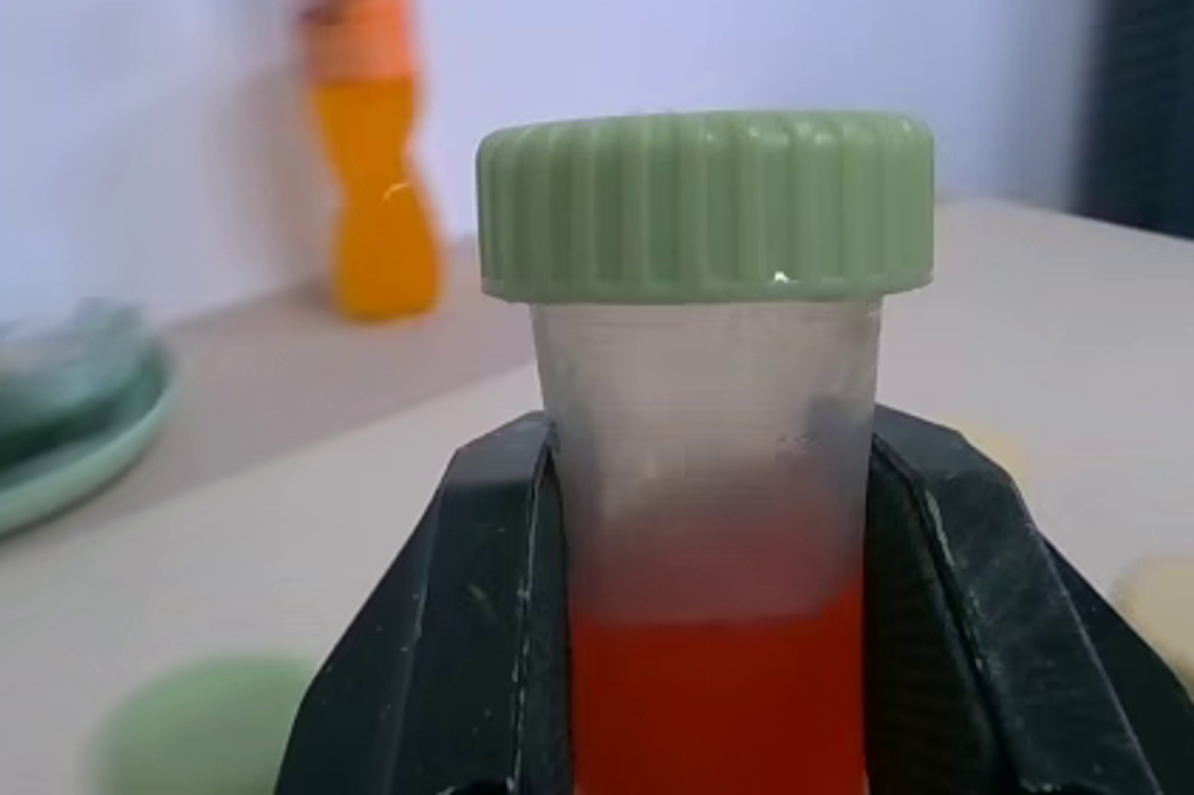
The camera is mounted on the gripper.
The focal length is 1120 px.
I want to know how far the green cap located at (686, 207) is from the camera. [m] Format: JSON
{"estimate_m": 0.073}
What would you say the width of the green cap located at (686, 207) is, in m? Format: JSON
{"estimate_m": 0.012}
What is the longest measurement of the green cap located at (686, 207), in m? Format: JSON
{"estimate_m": 0.032}
